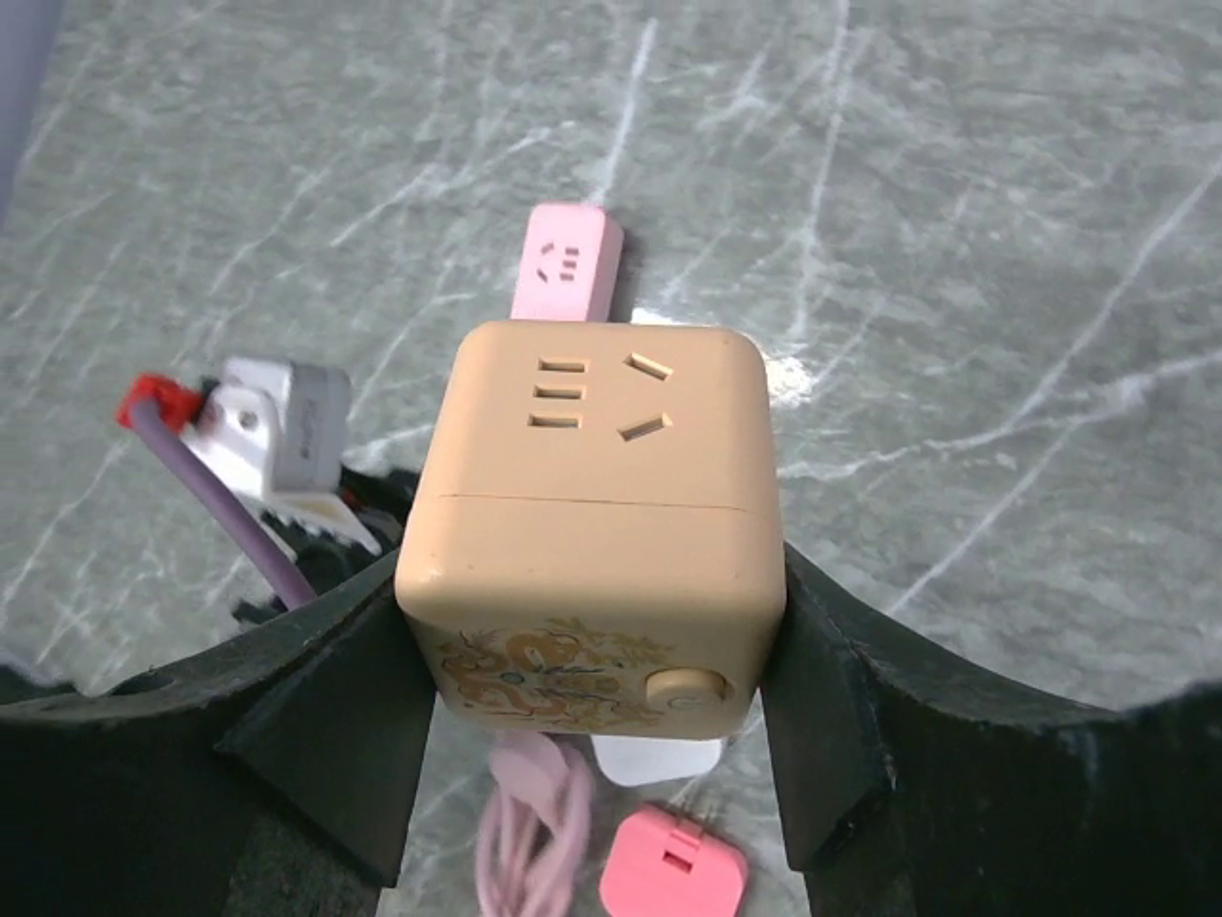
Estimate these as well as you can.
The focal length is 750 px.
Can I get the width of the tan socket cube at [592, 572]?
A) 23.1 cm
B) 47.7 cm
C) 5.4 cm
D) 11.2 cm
C
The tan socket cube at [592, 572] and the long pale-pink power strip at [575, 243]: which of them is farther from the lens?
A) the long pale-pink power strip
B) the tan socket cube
A
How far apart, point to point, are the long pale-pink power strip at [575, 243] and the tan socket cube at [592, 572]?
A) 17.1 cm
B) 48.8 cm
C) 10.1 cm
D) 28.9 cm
D
